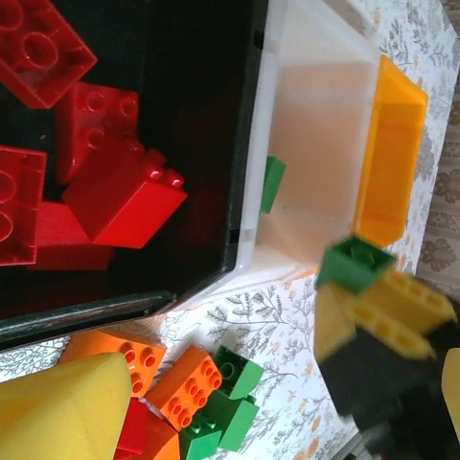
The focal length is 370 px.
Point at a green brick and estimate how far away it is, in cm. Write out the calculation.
Location: (351, 264)
Edge pixels: (325, 255), (371, 281)
Size in the image = √((371 − 325)² + (281 − 255)²) = 53 px
Actual size ≈ 2.8 cm
Distance from the camera = focal length × actual size ÷ size in the image = 370 × 2.8 ÷ 53 = 19.5 cm
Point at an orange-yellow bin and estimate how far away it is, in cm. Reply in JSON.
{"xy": [401, 103], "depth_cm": 35.0}
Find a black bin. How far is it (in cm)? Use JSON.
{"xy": [187, 53], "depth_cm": 18.0}
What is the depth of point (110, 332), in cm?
21.4
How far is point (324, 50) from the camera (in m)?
0.237
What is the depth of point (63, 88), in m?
0.154
